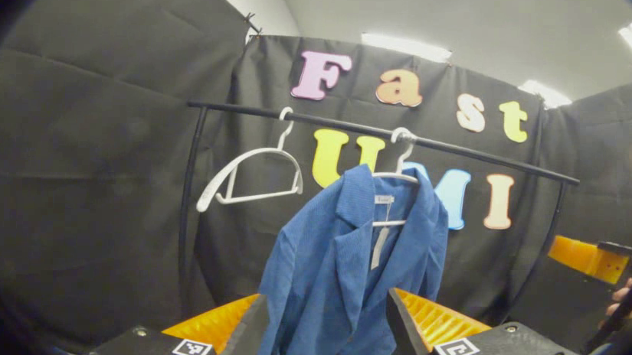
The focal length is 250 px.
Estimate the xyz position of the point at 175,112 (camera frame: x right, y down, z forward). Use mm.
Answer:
(-615, -314, 907)

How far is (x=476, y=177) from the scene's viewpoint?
101.6cm

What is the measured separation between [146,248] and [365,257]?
94.9cm

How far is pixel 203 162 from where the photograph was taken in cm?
106.5

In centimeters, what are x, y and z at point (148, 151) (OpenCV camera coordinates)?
(-67.4, -11.0, 80.8)

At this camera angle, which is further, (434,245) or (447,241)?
(447,241)

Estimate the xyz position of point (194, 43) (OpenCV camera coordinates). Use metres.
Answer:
(-0.576, -0.699, 0.873)

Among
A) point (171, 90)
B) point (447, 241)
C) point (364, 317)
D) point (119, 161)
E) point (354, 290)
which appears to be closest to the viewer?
point (354, 290)

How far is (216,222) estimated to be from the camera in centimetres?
108.8

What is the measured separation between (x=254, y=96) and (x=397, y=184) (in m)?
1.01

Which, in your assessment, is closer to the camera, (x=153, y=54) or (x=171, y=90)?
(x=153, y=54)

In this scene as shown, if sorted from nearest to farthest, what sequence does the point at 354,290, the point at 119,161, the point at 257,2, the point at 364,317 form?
1. the point at 354,290
2. the point at 364,317
3. the point at 119,161
4. the point at 257,2

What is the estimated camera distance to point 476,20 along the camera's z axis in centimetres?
171.1

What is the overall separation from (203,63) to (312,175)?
83.9cm

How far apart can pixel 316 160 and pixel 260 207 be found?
14.49 inches

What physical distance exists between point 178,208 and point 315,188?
652 mm

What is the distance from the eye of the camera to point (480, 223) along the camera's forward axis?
99.0 cm

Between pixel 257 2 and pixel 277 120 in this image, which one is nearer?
pixel 277 120

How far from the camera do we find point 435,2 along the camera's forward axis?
170.6 cm

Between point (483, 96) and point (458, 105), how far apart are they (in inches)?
7.71

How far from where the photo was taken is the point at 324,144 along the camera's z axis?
116.9cm

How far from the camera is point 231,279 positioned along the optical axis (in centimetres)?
108.6

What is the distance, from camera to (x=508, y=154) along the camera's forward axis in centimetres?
100.0
